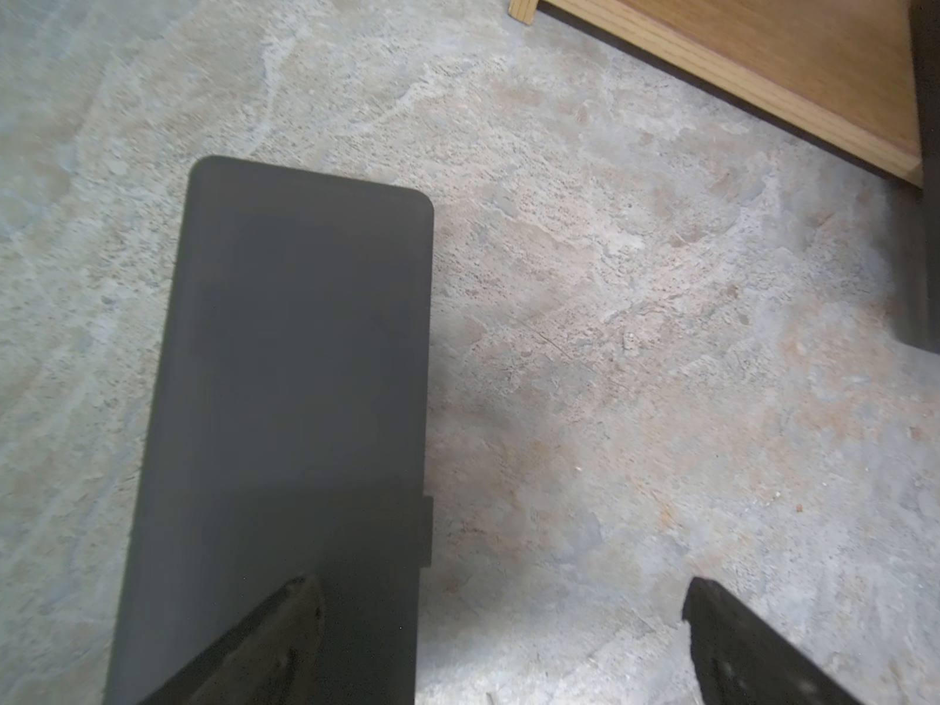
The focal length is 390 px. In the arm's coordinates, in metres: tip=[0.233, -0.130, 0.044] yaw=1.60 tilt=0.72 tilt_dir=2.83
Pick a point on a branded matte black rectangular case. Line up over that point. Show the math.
Branded matte black rectangular case: pixel (280, 488)
Where the gripper would land: (473, 553)
Error right in the image ≈ -0.055 m
Error up in the image ≈ 0.023 m
Image right, in the arm's axes = (cos(yaw), sin(yaw)) = (cos(1.60), sin(1.60)) = (-0.029, 1.000)
Image up, in the arm's axes = (-sin(yaw), cos(yaw)) = (-1.000, -0.029)
Move = error right · image right + error up · image up = -0.055 · (-0.029, 1.000) + 0.023 · (-1.000, -0.029) = (-0.021, -0.056) m
Target = tip + move = (0.233, -0.130) + (-0.021, -0.056) = (0.212, -0.186) m
Length of the move = √((-0.021)² + (-0.056)²) = 0.060 m
Already lined up (within 0.02 m)? 0.060 ≥ 0.02, so no
